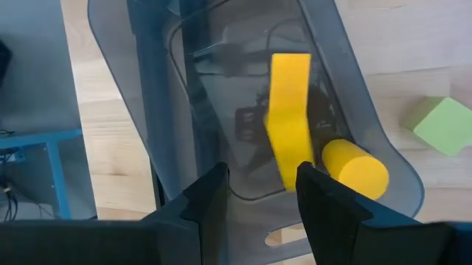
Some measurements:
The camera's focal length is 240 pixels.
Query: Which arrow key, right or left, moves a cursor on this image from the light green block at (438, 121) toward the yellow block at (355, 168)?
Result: left
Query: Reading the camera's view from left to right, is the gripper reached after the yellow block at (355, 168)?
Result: no
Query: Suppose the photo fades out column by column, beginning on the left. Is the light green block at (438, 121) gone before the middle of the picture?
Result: no
